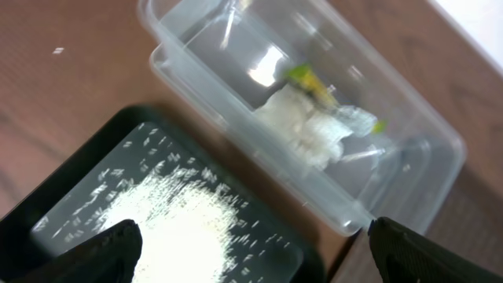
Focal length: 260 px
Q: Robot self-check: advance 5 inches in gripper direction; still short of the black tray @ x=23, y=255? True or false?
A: False.
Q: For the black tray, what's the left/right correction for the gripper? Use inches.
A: Left: 8.5 inches.
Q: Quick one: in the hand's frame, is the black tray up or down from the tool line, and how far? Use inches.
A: Down: 5.1 inches.
